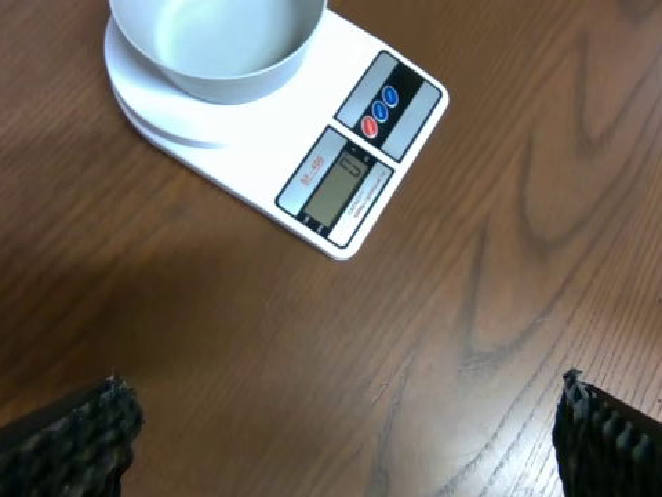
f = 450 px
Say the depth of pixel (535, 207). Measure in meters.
0.326
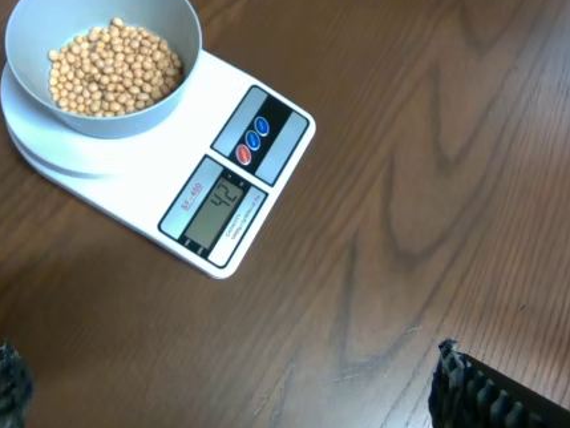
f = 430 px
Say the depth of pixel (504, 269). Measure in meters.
0.363
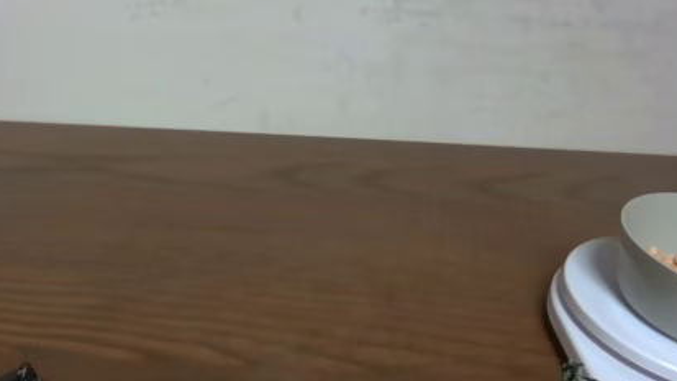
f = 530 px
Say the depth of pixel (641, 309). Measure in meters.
0.309
